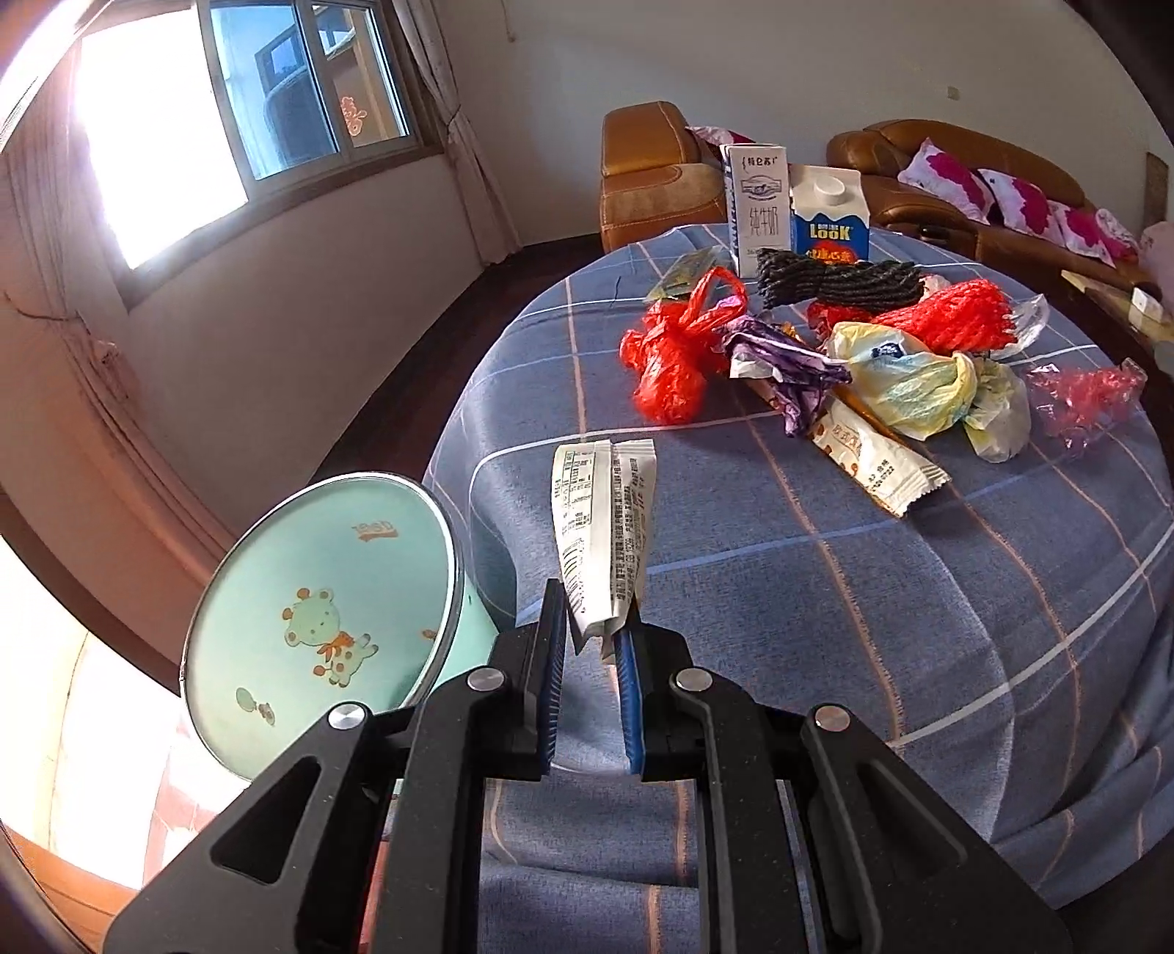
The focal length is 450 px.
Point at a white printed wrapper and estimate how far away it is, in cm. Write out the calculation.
Pixel: (602, 525)
Endpoints: (555, 540), (650, 540)
Span in pixels = 650 − 555 = 95 px
Real span ≈ 2.6 cm
Depth = focal length × real span / span in pixels = 450 × 2.6 / 95 = 12.3 cm
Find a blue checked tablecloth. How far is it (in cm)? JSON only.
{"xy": [843, 616], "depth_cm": 13.8}
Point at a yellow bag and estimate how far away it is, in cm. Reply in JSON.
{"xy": [910, 378], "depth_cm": 18.8}
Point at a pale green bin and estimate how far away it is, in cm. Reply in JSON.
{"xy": [316, 609], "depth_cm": 32.2}
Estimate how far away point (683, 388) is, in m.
0.214
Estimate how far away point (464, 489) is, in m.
0.291
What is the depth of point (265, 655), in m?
0.269
